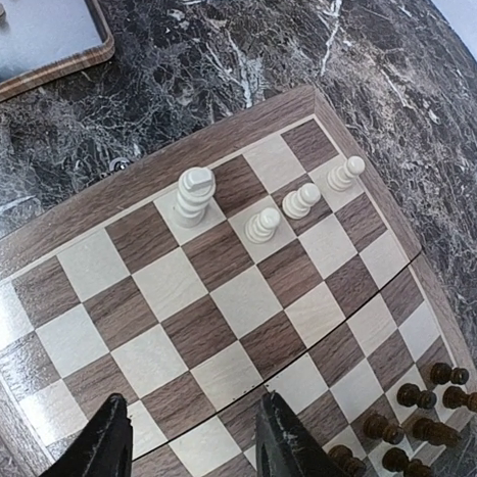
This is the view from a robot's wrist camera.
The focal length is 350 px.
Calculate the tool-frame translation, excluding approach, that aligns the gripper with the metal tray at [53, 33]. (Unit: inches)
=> 4.6 inches left and 5.2 inches up
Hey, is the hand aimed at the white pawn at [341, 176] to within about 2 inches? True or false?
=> False
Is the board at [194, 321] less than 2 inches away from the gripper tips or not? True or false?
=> False
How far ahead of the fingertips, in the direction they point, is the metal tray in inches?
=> Approximately 8.9 inches
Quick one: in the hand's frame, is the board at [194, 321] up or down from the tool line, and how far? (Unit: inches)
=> 1.3 inches down
